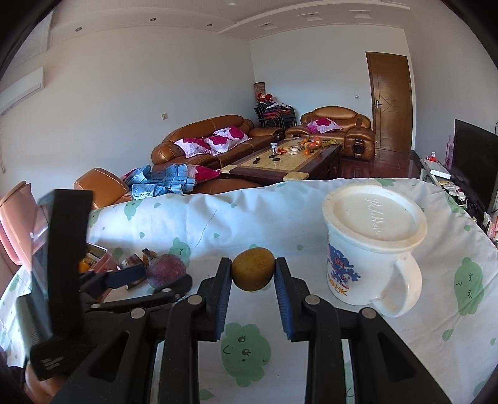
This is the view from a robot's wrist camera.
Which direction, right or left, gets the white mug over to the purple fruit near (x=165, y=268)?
left
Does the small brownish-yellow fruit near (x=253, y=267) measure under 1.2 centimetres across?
no
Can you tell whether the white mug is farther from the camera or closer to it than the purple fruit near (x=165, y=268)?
closer
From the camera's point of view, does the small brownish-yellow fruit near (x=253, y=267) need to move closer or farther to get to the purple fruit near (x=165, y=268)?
farther
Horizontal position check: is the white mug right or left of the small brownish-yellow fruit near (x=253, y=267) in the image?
right
